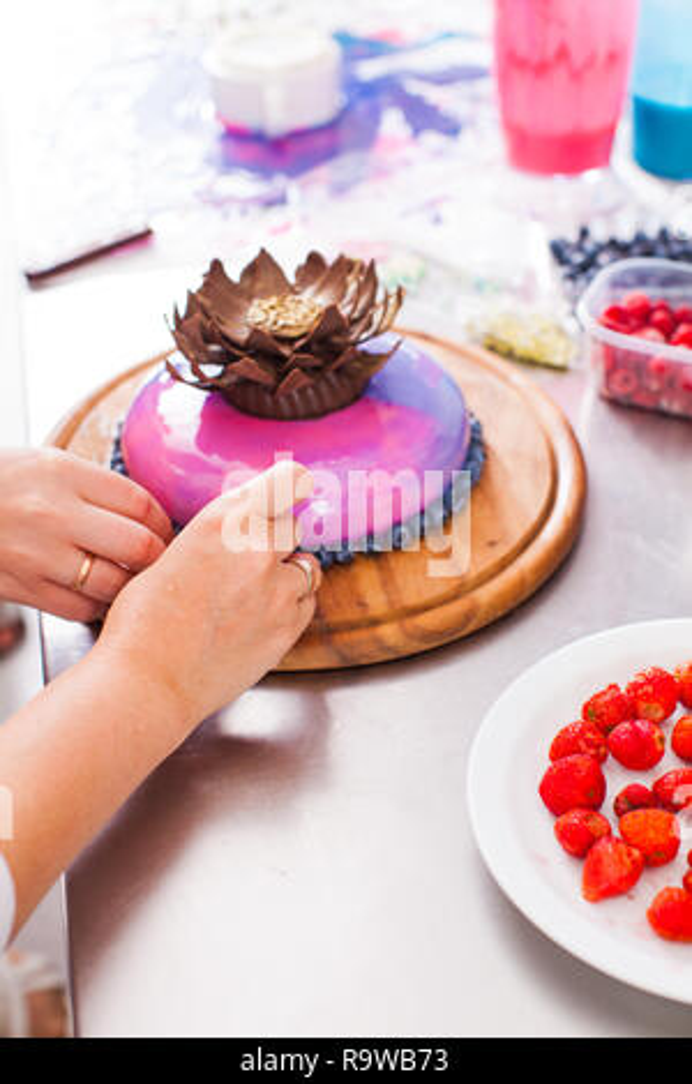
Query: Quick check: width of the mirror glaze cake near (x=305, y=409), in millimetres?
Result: around 186 mm
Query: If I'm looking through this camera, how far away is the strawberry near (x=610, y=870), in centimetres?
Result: around 84.2 cm
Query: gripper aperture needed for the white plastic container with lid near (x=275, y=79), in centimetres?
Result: around 10.4 cm
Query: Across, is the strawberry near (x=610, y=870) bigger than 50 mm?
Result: no
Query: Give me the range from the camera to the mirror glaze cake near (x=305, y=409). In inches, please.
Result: around 40.7 in
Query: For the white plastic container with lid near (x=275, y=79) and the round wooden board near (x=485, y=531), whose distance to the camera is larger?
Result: the white plastic container with lid
